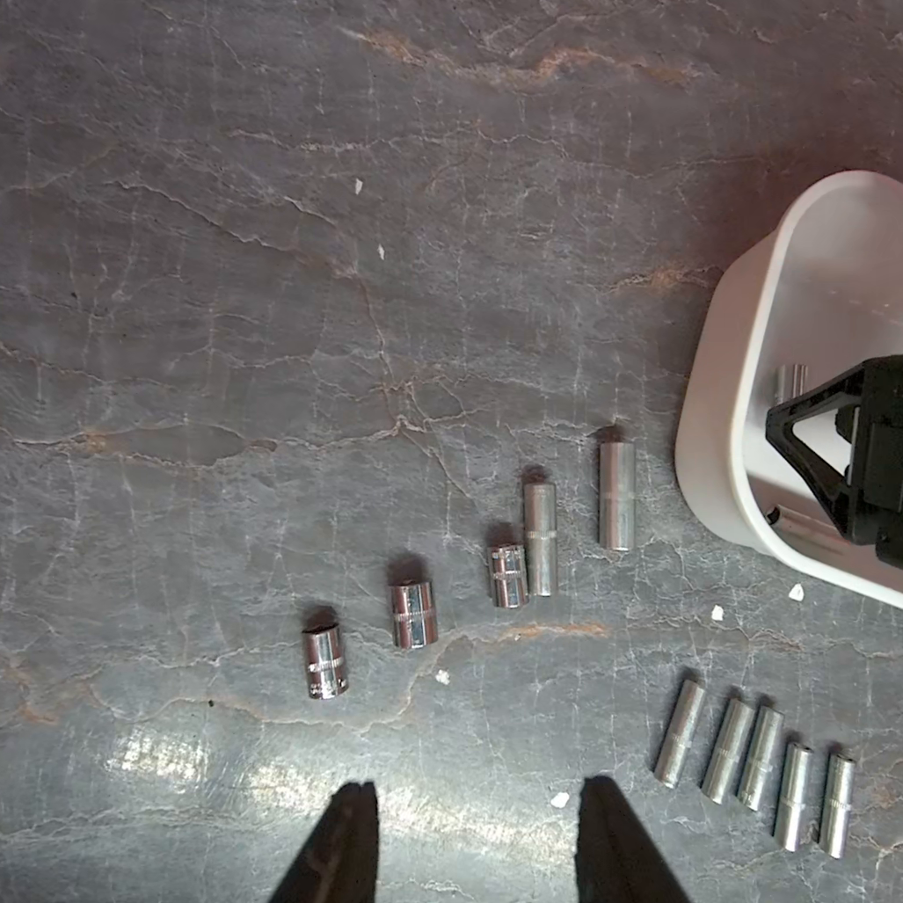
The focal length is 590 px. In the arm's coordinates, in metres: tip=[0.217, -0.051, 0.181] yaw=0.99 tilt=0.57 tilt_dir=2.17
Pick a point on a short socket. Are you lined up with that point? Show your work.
Short socket: at (408, 595)
Spot straight below the gripper: (383, 616)
Error right in the image ≈ 0.009 m
Error up in the image ≈ 0.010 m
Image right, in the arm's axes = (cos(yaw), sin(yaw)) = (cos(0.99), sin(0.99)) = (0.549, 0.836)
Image up, in the arm's axes = (-sin(yaw), cos(yaw)) = (-0.836, 0.549)
Move = error right × image right + error up × image up = 0.009 × (0.549, 0.836) + 0.010 × (-0.836, 0.549) = (-0.003, 0.013) m
Goal = tip + move = (0.217, -0.051) + (-0.003, 0.013) = (0.214, -0.038) m
Length of the move = √((-0.003)² + 0.013²) = 0.013 m
Lined up (within 0.02 m)? 0.013 < 0.02, so yes
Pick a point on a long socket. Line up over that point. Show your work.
Long socket: at (737, 720)
Spot straight below the gripper: (383, 616)
Error right in the image ≈ 0.173 m
Error up in the image ≈ -0.054 m
Image right, in the arm's axes = (cos(yaw), sin(yaw)) = (cos(0.99), sin(0.99)) = (0.549, 0.836)
Image up, in the arm's axes = (-sin(yaw), cos(yaw)) = (-0.836, 0.549)
Move = error right × image right + error up × image up = 0.173 × (0.549, 0.836) + (-0.054) × (-0.836, 0.549) = (0.140, 0.115) m
Goal = tip + move = (0.217, -0.051) + (0.140, 0.115) = (0.357, 0.064) m
Length of the move = √(0.140² + 0.115²) = 0.181 m
Already lined up (within 0.02 m)? 0.181 ≥ 0.02, so no
